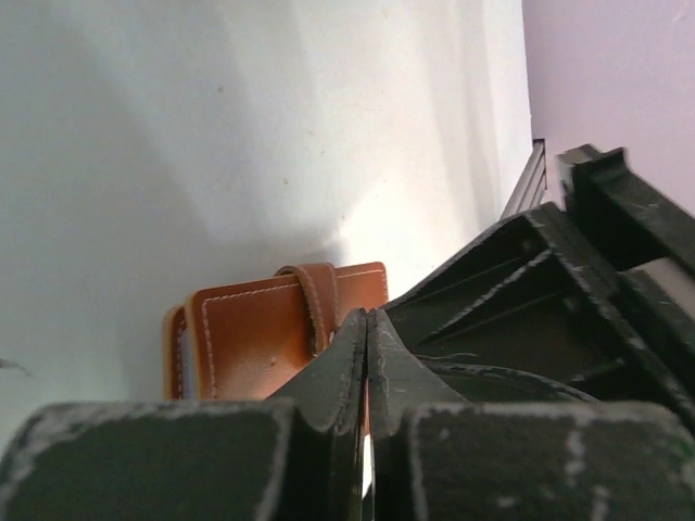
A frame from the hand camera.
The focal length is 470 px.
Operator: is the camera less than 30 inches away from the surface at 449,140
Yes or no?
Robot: yes
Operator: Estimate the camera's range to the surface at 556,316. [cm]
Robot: around 13.2 centimetres
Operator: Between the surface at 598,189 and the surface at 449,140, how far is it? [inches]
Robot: around 8.6 inches
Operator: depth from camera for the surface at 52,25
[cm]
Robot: around 10.8 centimetres
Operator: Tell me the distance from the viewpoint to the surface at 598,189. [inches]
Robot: around 5.0 inches
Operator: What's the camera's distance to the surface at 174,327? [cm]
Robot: around 13.4 centimetres
